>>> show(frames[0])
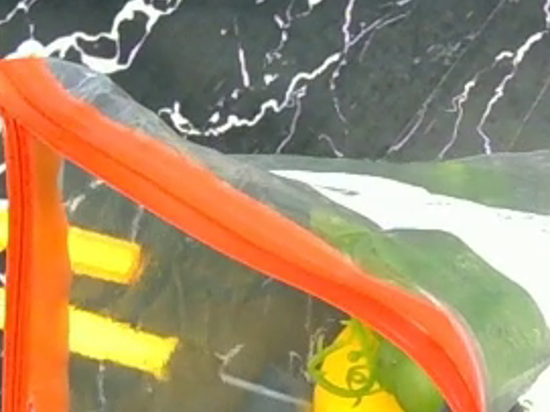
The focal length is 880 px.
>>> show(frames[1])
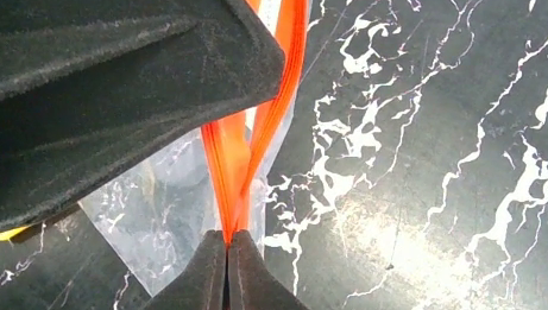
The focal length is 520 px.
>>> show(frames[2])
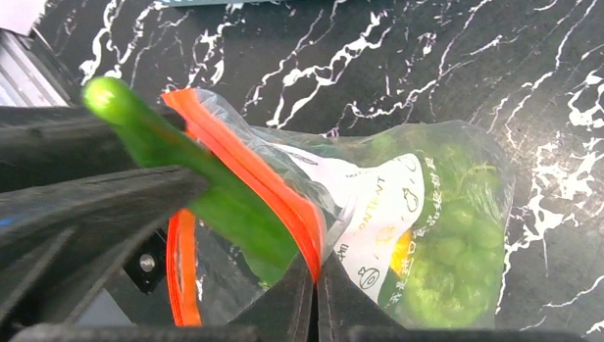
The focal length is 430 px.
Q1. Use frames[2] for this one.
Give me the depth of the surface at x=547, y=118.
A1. about 13.0 inches

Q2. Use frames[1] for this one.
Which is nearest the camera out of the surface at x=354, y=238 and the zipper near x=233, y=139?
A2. the zipper near x=233, y=139

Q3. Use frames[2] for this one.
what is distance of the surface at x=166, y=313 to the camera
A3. about 19.0 inches

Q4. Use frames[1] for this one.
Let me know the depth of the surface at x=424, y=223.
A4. about 12.7 inches

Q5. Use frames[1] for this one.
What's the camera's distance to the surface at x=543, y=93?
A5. about 13.1 inches

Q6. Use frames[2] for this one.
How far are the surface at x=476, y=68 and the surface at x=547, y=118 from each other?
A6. about 2.8 inches

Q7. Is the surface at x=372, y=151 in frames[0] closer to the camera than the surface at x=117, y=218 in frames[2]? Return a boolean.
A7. false

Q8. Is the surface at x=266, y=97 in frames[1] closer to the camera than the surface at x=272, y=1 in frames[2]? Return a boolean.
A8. true

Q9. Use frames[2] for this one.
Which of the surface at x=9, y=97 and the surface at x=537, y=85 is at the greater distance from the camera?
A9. the surface at x=9, y=97

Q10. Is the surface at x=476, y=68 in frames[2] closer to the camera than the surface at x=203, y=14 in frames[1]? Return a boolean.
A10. false

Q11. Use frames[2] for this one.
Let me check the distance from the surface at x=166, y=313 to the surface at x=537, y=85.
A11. about 17.4 inches

